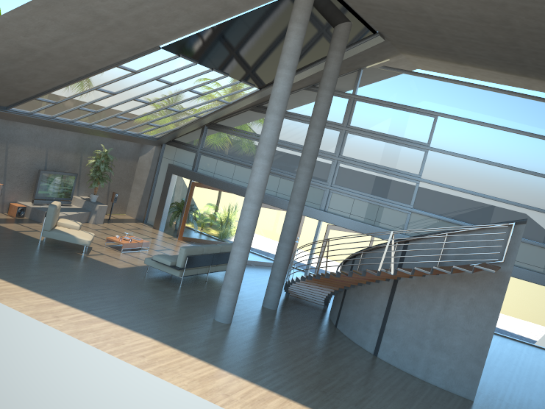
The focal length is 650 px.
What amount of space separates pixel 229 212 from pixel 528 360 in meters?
10.3

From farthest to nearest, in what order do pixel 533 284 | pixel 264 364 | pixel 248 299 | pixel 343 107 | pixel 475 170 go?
pixel 533 284, pixel 343 107, pixel 475 170, pixel 248 299, pixel 264 364

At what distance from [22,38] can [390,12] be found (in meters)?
7.52

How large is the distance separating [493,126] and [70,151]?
12460 millimetres

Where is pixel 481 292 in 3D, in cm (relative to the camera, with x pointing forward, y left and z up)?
(1258, -400, -168)

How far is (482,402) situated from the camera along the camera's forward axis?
12721mm

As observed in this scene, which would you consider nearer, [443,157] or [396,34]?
[396,34]

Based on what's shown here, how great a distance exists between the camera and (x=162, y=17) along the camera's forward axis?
12782mm

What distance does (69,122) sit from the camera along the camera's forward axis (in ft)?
59.2

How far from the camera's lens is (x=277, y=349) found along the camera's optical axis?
41.6ft

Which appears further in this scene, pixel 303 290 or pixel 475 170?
pixel 475 170

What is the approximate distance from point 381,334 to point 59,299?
6.58m

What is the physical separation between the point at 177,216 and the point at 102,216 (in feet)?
10.7

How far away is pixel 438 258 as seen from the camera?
516 inches

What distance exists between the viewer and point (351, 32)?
15639 mm

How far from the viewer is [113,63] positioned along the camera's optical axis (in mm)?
14649

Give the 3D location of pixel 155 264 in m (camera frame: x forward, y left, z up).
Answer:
(15.74, 2.83, -1.45)

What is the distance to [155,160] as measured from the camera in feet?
74.9

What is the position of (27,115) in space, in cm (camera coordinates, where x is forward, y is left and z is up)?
(1668, 631, 228)

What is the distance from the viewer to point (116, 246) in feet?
58.8

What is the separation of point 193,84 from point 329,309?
6.88 metres

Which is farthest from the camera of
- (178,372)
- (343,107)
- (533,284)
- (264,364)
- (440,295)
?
(533,284)
